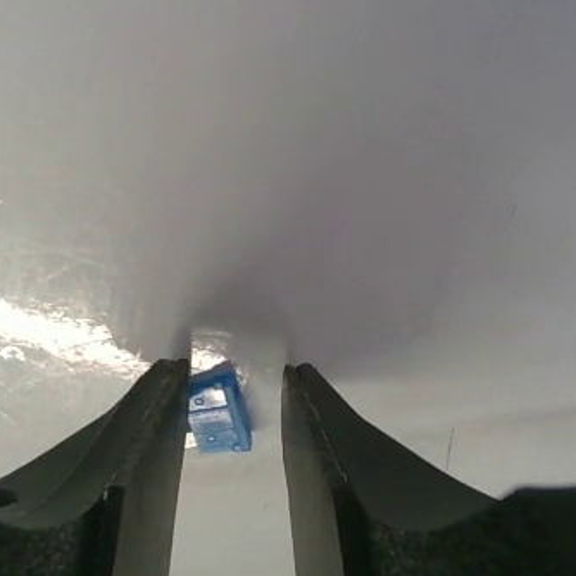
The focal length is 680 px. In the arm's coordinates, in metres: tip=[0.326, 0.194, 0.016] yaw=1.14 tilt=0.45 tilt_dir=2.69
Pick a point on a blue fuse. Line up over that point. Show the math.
Blue fuse: pixel (219, 426)
Where the gripper would land: (220, 373)
Gap right in the picture ≈ 0.000 m
Gap up in the picture ≈ -0.013 m
Picture right, in the arm's axes = (cos(yaw), sin(yaw)) = (cos(1.14), sin(1.14)) = (0.418, 0.909)
Picture up, in the arm's axes = (-sin(yaw), cos(yaw)) = (-0.909, 0.418)
Move = gap right · picture right + gap up · picture up = 0.000 · (0.418, 0.909) + (-0.013) · (-0.909, 0.418) = (0.012, -0.005) m
Target = tip + move = (0.326, 0.194) + (0.012, -0.005) = (0.338, 0.189) m
Distance to move = √(0.012² + (-0.005)²) = 0.013 m
Lined up to begin with (within 0.02 m)? 0.013 < 0.02, so yes
